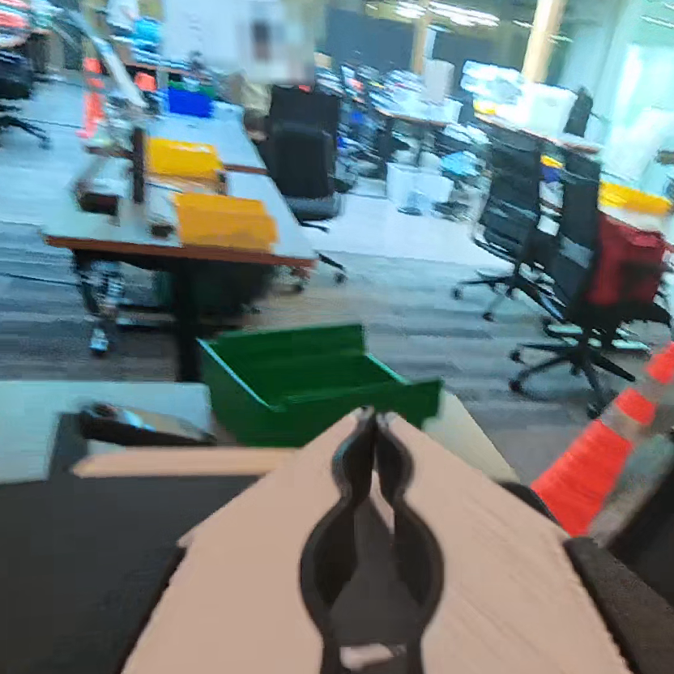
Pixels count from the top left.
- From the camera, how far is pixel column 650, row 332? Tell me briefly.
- I'd say 4.26 m.
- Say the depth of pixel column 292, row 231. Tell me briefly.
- 2.37 m, roughly.
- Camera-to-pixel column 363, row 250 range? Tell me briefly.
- Approximately 5.06 m.
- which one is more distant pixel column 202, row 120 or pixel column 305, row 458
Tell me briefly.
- Pixel column 202, row 120.
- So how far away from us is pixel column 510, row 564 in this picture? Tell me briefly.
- 0.09 m.
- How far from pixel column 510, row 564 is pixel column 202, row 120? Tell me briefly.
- Best guess: 4.49 m.
